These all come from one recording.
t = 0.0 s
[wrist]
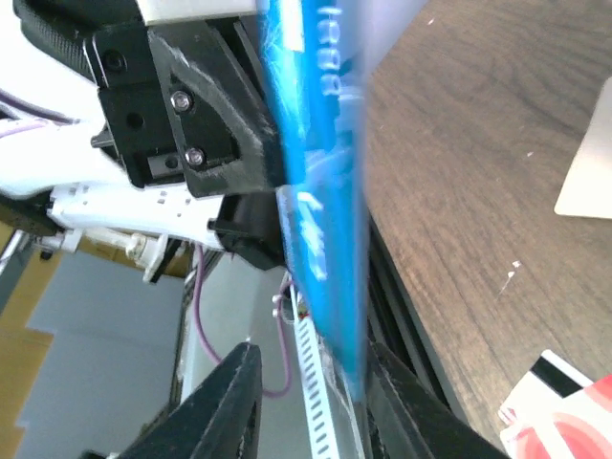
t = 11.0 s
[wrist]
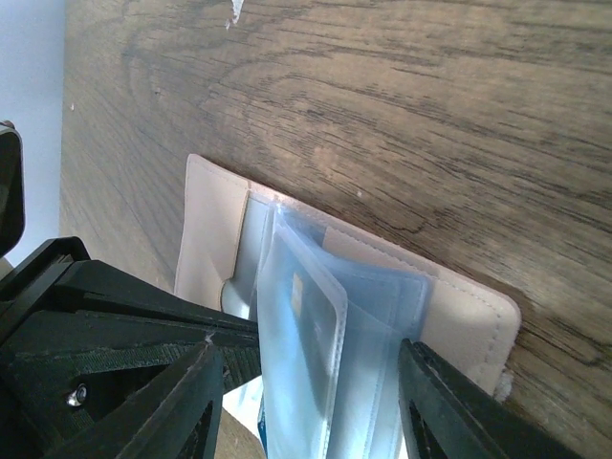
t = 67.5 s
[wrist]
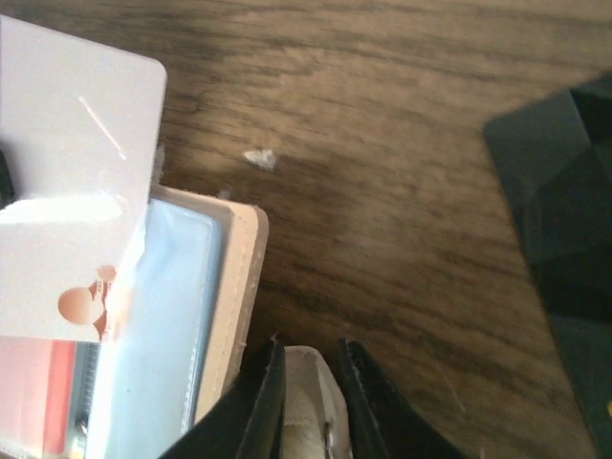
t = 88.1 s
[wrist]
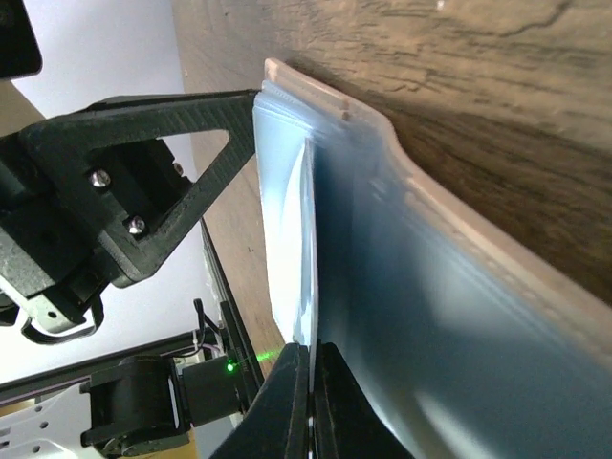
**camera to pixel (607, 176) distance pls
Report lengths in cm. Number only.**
4.5

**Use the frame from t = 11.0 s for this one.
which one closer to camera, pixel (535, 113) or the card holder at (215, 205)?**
pixel (535, 113)

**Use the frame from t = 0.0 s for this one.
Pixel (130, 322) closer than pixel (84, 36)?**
Nope.

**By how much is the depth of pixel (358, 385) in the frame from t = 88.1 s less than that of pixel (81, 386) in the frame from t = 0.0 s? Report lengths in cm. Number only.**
284.6

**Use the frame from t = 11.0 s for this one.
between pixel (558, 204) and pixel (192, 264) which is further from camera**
pixel (192, 264)

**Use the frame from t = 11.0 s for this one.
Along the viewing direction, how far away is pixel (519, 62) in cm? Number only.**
7.7

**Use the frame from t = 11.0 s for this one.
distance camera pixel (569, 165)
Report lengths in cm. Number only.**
7.2

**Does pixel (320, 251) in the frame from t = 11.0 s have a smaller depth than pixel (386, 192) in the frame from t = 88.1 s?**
Nope.

